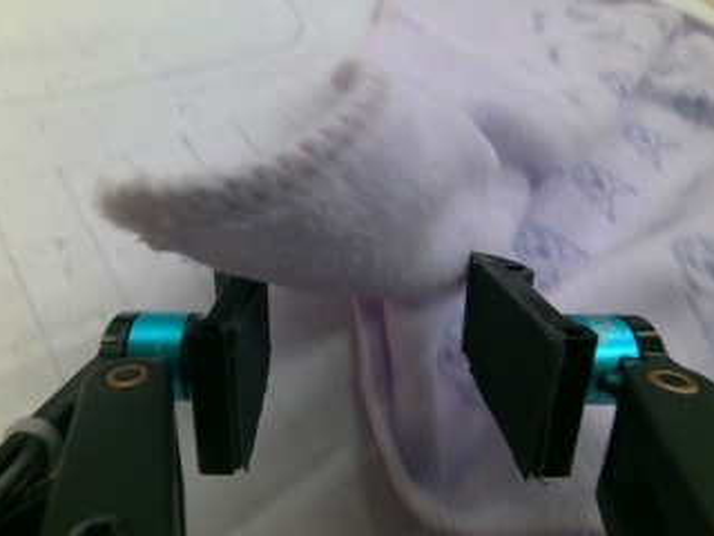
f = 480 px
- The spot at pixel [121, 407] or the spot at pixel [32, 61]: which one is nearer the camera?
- The spot at pixel [121, 407].
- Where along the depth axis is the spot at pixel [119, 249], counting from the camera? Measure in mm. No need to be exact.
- 126 mm.
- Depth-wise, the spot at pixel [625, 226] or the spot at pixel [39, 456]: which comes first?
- The spot at pixel [39, 456].
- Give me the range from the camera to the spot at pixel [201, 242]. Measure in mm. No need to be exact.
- 76 mm.
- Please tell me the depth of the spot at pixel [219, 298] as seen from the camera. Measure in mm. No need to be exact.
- 81 mm.
